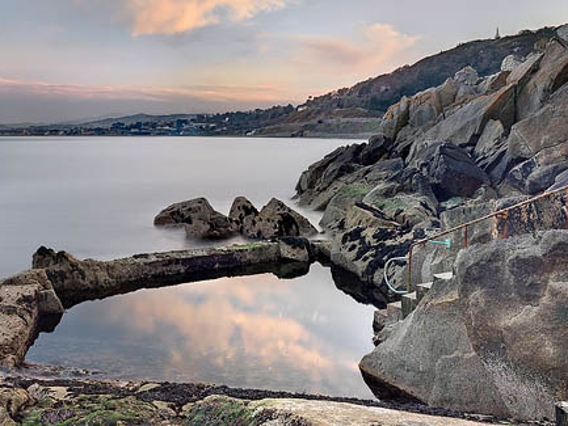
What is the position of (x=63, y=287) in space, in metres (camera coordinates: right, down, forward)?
(-5.63, 1.91, 16.62)

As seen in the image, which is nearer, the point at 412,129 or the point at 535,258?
the point at 535,258

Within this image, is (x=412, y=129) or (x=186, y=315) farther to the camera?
(x=412, y=129)

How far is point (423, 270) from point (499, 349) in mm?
8670

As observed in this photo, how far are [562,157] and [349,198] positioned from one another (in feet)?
34.6

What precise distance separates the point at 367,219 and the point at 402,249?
124 inches

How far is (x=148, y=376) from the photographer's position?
11700mm

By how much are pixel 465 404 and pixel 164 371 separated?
6214mm

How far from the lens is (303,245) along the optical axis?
22151 millimetres

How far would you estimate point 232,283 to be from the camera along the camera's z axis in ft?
65.0

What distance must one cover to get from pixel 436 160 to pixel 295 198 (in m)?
18.8

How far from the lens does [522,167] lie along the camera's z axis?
81.0 ft

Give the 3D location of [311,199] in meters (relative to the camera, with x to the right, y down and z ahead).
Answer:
(1.50, -0.77, 40.44)

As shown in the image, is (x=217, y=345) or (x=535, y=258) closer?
(x=535, y=258)

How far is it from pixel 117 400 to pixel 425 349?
164 inches

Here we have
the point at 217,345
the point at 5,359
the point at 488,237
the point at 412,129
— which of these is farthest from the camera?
the point at 412,129

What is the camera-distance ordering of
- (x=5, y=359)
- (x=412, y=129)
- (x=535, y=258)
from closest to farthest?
(x=535, y=258) < (x=5, y=359) < (x=412, y=129)

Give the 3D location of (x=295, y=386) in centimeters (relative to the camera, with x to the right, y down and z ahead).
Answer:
(17, 303, 1194)

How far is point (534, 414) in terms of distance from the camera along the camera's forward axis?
5.94 m

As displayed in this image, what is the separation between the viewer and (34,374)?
979 cm

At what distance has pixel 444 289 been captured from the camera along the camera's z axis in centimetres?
870

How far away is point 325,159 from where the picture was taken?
1814 inches

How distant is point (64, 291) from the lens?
54.4 ft
